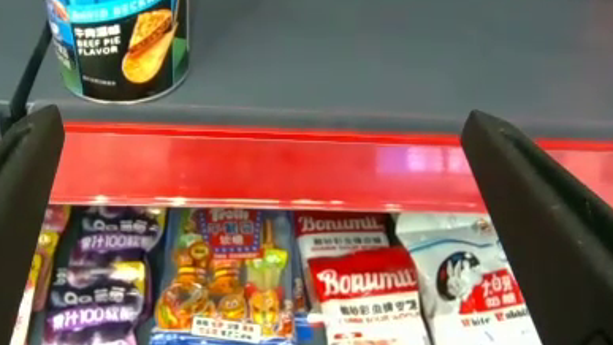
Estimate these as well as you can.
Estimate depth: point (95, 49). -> 0.216 m
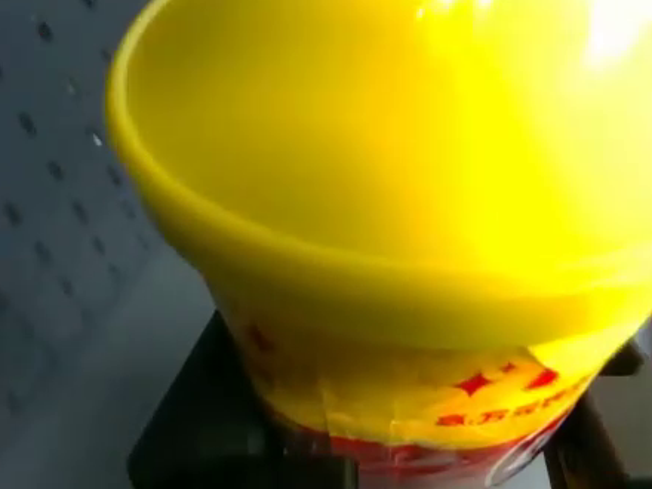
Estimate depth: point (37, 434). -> 0.236 m
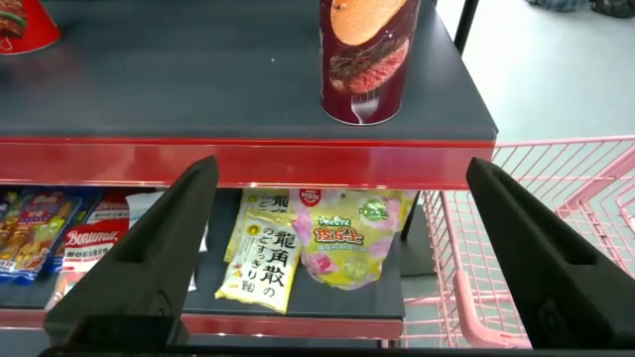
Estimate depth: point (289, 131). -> 0.247 m
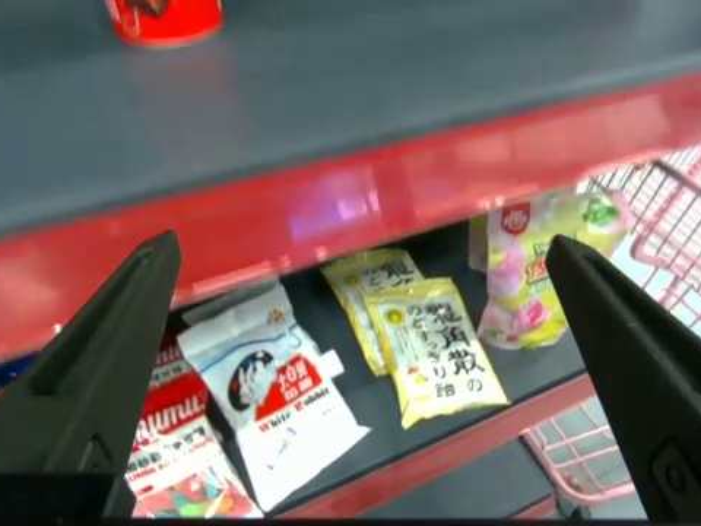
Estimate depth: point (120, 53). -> 0.270 m
